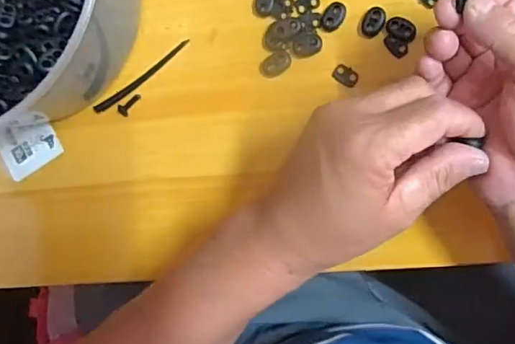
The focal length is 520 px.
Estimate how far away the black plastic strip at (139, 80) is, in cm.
40.6
